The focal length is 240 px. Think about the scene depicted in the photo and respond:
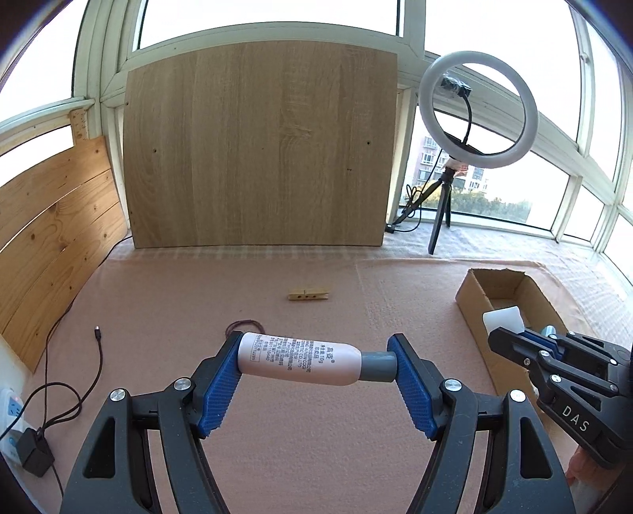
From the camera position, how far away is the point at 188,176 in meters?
0.39

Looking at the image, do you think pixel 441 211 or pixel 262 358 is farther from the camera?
pixel 441 211

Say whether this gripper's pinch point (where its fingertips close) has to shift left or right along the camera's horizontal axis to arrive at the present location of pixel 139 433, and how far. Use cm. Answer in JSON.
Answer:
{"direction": "left", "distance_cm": 6.1}

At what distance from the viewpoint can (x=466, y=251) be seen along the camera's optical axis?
515 mm

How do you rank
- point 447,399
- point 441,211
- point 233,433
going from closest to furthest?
point 447,399 < point 233,433 < point 441,211

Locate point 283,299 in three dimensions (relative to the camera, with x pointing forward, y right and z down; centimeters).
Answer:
(35.8, -5.2, 4.3)

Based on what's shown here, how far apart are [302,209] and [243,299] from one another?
0.664 feet

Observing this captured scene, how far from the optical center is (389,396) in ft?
0.79

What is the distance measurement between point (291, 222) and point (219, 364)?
15.47 inches

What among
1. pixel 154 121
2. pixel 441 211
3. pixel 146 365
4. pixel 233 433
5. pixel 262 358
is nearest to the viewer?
pixel 262 358

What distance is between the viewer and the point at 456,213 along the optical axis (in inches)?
25.62

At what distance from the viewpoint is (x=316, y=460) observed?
182mm

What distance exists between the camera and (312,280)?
39.3 cm

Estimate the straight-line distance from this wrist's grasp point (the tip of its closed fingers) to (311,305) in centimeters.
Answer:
22.1

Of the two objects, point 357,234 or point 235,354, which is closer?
point 235,354

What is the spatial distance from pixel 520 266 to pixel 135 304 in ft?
2.80

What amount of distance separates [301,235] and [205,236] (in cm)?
19.4

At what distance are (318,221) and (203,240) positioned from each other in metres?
0.24

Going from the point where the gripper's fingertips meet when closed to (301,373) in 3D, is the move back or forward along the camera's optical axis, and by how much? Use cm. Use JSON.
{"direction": "back", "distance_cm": 3.6}

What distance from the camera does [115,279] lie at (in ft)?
1.16

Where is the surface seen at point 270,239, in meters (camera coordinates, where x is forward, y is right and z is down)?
(0.467, -0.093, -0.061)

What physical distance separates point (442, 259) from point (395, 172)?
222 mm

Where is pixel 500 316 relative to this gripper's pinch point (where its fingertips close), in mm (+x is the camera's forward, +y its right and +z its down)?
(3, 128, -2)

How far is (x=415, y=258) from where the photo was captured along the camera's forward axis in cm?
45.5

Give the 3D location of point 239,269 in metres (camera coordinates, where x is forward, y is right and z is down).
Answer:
(0.407, -0.135, -0.002)

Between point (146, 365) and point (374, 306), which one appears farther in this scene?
point (374, 306)

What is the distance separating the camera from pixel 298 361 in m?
0.10
